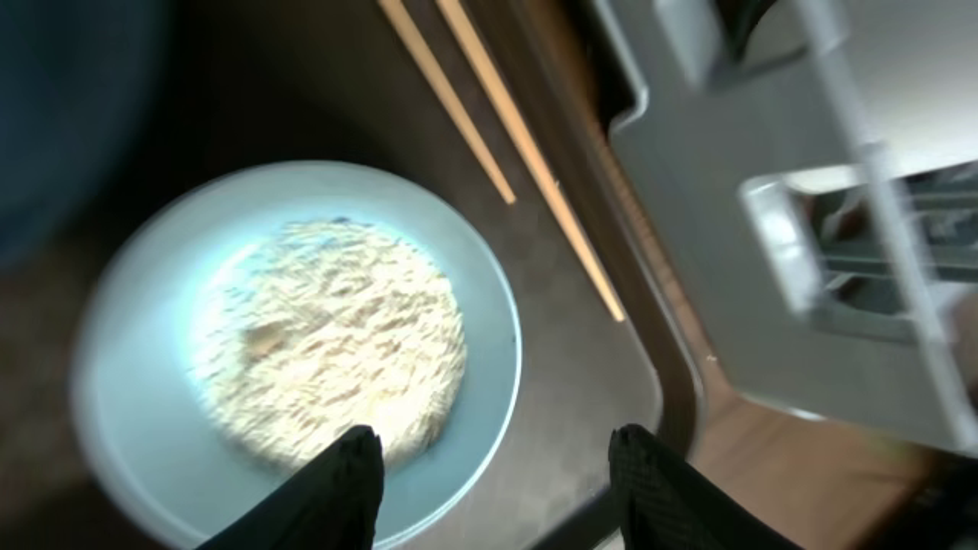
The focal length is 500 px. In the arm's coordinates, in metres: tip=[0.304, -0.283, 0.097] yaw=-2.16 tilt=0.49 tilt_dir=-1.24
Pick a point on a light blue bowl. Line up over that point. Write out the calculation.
Light blue bowl: pixel (181, 480)
Spot straight below the gripper: (413, 349)
Gap right in the image ≈ -0.074 m
Gap up in the image ≈ -0.035 m
Image right, in the arm's axes = (cos(yaw), sin(yaw)) = (cos(-2.16), sin(-2.16)) = (-0.556, -0.831)
Image up, in the arm's axes = (-sin(yaw), cos(yaw)) = (0.831, -0.556)
Move = gap right * image right + gap up * image up = -0.074 * (-0.556, -0.831) + (-0.035) * (0.831, -0.556) = (0.012, 0.081) m
Goal = tip + move = (0.304, -0.283) + (0.012, 0.081) = (0.316, -0.202) m
Distance to move = sqrt(0.012^2 + 0.081^2) = 0.082 m
Already lined up (within 0.02 m)? 0.082 >= 0.02, so no
